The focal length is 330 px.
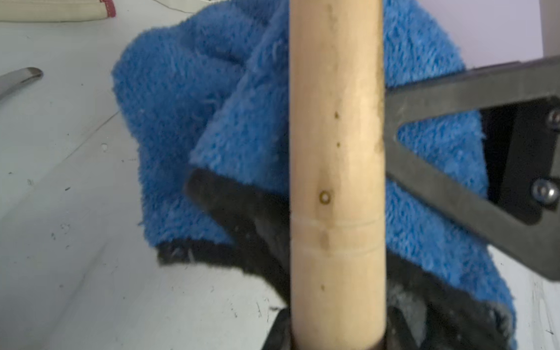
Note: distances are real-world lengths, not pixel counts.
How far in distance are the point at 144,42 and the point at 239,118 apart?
0.147 ft

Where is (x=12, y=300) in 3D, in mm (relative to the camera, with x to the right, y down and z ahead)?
(-127, 56, 200)

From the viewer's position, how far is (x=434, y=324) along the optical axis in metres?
0.097

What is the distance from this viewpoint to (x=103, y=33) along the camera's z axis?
29.2 centimetres

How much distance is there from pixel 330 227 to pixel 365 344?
27mm

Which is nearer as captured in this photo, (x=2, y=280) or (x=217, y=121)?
(x=217, y=121)

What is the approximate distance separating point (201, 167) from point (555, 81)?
10.2 centimetres

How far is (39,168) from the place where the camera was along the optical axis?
23.1cm

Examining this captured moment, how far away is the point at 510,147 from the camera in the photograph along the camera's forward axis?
99mm

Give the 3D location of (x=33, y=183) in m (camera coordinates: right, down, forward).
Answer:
(-0.138, 0.003, 0.226)

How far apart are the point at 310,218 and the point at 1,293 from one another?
0.193m

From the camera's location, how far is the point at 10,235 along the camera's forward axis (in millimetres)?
211

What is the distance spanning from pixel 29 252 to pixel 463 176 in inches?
8.70

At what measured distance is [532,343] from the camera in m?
0.314

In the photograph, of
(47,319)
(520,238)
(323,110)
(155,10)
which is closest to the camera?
(323,110)

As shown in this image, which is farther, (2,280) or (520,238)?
(2,280)

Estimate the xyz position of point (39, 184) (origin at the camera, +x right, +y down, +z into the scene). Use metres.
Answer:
(-0.136, 0.003, 0.227)

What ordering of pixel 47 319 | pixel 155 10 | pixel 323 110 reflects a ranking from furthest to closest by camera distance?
pixel 155 10 → pixel 47 319 → pixel 323 110

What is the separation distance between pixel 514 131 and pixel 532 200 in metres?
0.021

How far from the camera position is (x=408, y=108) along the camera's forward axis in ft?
0.294

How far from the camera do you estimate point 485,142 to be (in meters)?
0.106

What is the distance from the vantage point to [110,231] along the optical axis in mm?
229
